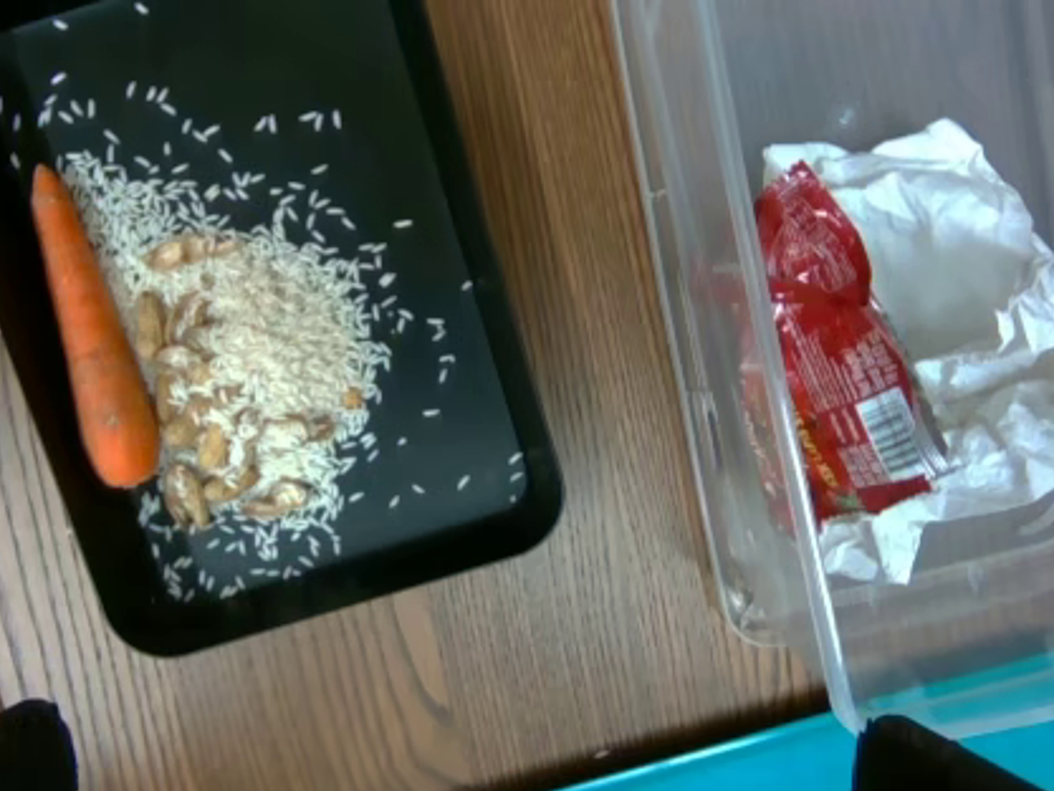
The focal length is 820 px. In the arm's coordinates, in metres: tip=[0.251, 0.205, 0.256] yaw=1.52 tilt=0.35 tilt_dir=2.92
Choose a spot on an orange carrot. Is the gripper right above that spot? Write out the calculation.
Orange carrot: at (89, 332)
Where the gripper would land: (426, 468)
Gap right in the picture ≈ -0.134 m
Gap up in the picture ≈ 0.056 m
Picture right, in the arm's axes = (cos(yaw), sin(yaw)) = (cos(1.52), sin(1.52)) = (0.051, 0.999)
Picture up, in the arm's axes = (-sin(yaw), cos(yaw)) = (-0.999, 0.051)
Move = gap right · picture right + gap up · picture up = -0.134 · (0.051, 0.999) + 0.056 · (-0.999, 0.051) = (-0.063, -0.131) m
Target = tip + move = (0.251, 0.205) + (-0.063, -0.131) = (0.188, 0.074) m
Length of the move = √((-0.063)² + (-0.131)²) = 0.145 m
Lined up (within 0.02 m)? 0.145 ≥ 0.02, so no
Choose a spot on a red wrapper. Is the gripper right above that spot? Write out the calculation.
Red wrapper: at (842, 380)
Where the gripper would land: (426, 468)
Gap right in the picture ≈ 0.159 m
Gap up in the picture ≈ 0.040 m
Picture right, in the arm's axes = (cos(yaw), sin(yaw)) = (cos(1.52), sin(1.52)) = (0.051, 0.999)
Picture up, in the arm's axes = (-sin(yaw), cos(yaw)) = (-0.999, 0.051)
Move = gap right · picture right + gap up · picture up = 0.159 · (0.051, 0.999) + 0.040 · (-0.999, 0.051) = (-0.032, 0.161) m
Target = tip + move = (0.251, 0.205) + (-0.032, 0.161) = (0.219, 0.366) m
Length of the move = √((-0.032)² + 0.161²) = 0.164 m
Lined up (within 0.02 m)? 0.164 ≥ 0.02, so no
